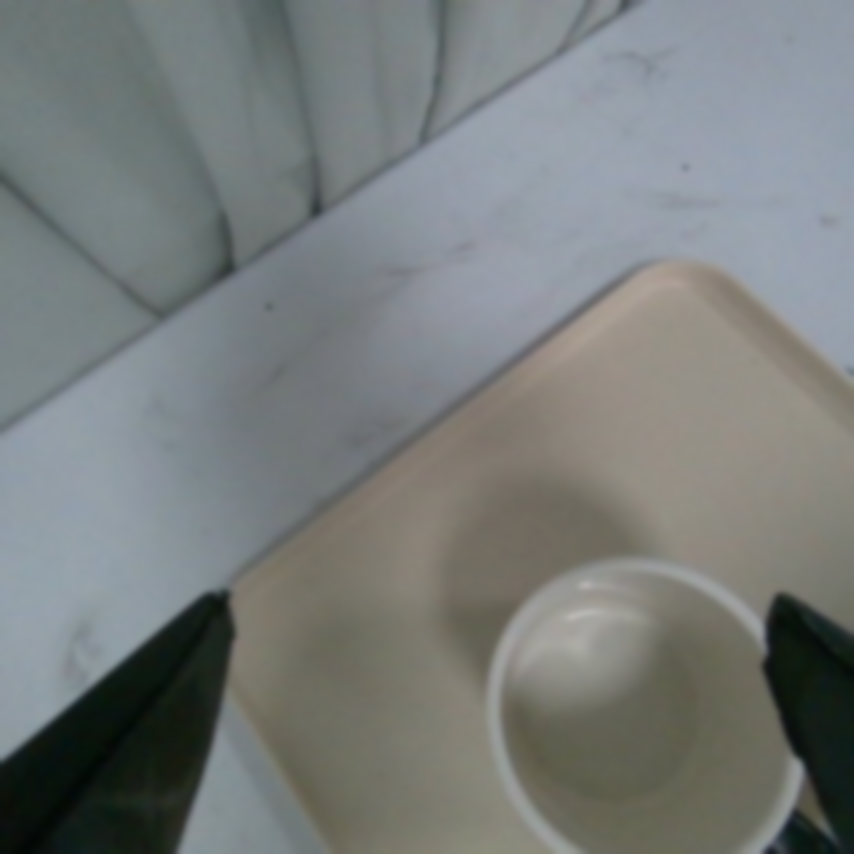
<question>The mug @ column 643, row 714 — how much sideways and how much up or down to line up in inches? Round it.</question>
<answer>About 3 inches to the right and 6 inches down.</answer>
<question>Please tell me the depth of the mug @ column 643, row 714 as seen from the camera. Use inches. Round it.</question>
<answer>I'd estimate 11 inches.</answer>
